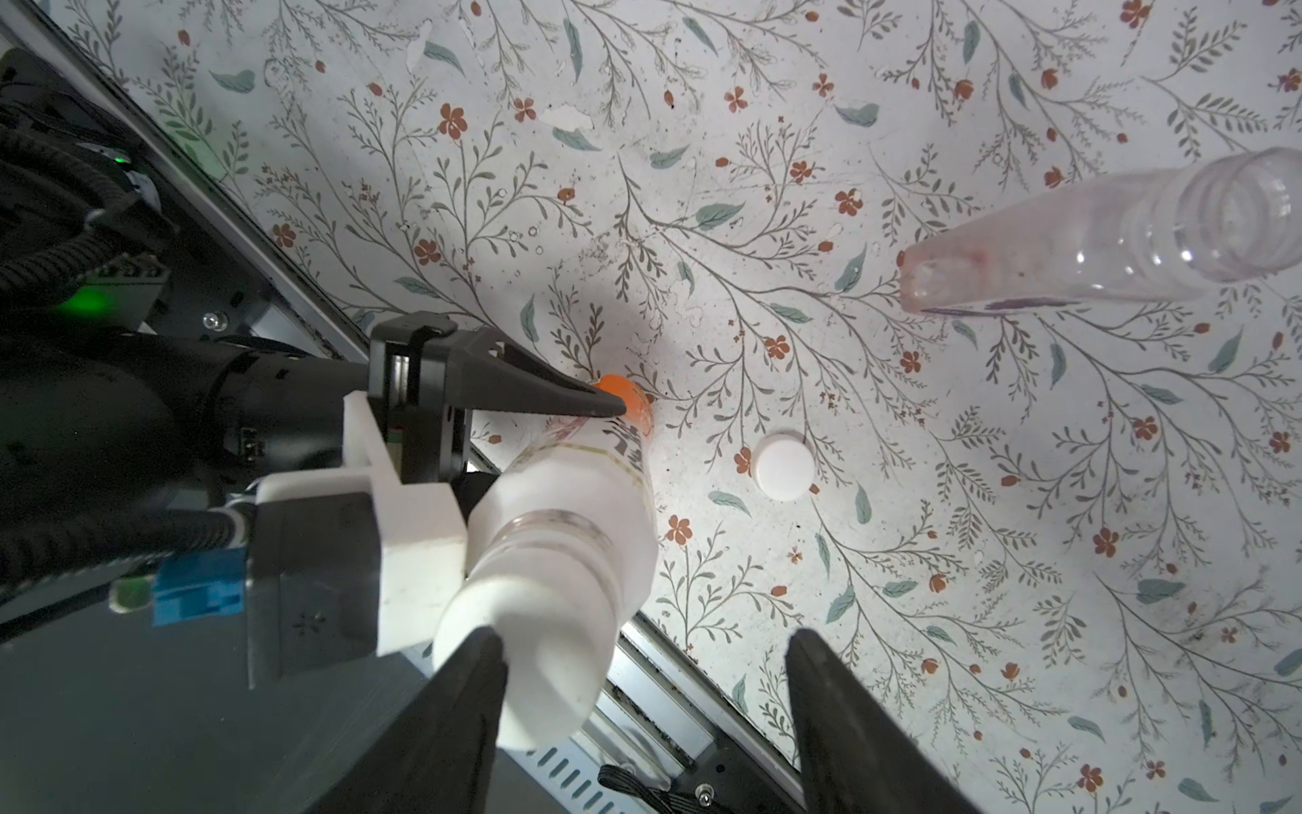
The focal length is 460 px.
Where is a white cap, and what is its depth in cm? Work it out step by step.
Location: (784, 459)
Endpoints: (783, 434), (783, 500)
Apparent size = 500 - 434 = 66 px
Actual size ≈ 4.0 cm
Distance = focal length * actual size / apparent size = 460 * 4.0 / 66 = 27.9 cm
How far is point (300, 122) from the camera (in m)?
0.288
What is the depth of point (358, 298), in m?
0.297
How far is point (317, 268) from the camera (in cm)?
29.6
